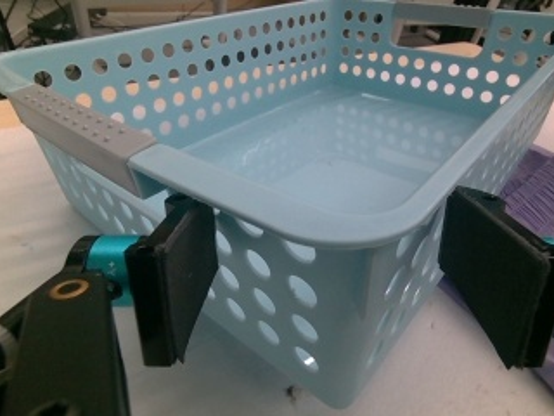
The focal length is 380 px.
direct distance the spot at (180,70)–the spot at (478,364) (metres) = 0.255
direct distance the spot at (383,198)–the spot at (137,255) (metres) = 0.182
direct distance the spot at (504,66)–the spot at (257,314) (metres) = 0.282
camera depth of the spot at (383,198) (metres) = 0.228
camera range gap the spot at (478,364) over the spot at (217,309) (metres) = 0.033
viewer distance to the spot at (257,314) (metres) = 0.122
